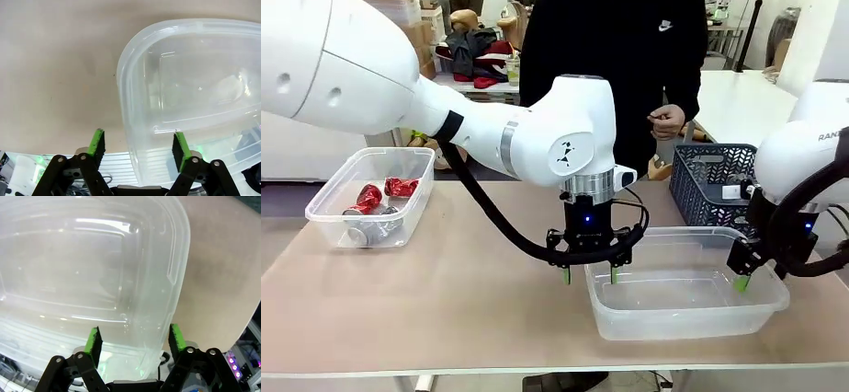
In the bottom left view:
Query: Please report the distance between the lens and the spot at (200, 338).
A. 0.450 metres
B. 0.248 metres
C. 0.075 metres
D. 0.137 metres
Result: B.
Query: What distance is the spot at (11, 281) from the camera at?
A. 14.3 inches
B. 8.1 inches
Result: B.
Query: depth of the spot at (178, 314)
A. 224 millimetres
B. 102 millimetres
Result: A.
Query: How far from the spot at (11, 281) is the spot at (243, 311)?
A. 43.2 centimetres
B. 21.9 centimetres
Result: A.
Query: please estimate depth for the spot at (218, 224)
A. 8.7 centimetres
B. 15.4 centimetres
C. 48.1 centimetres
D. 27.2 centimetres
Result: B.
